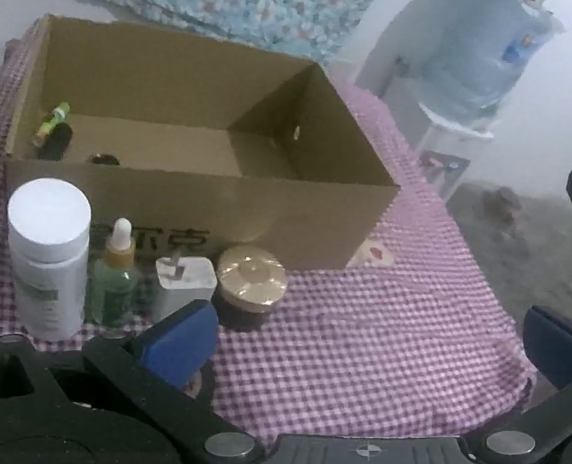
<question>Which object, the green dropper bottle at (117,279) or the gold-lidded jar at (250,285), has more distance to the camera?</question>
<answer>The gold-lidded jar</answer>
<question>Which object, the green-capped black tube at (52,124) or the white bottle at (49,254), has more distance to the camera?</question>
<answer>The green-capped black tube</answer>
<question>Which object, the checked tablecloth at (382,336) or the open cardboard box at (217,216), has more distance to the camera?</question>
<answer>The checked tablecloth</answer>
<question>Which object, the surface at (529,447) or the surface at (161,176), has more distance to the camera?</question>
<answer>The surface at (161,176)</answer>
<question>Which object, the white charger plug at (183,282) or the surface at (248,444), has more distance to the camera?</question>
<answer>The white charger plug at (183,282)</answer>
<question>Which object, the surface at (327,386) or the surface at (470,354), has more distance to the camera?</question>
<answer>The surface at (470,354)</answer>
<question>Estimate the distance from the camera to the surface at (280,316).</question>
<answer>0.374 meters</answer>
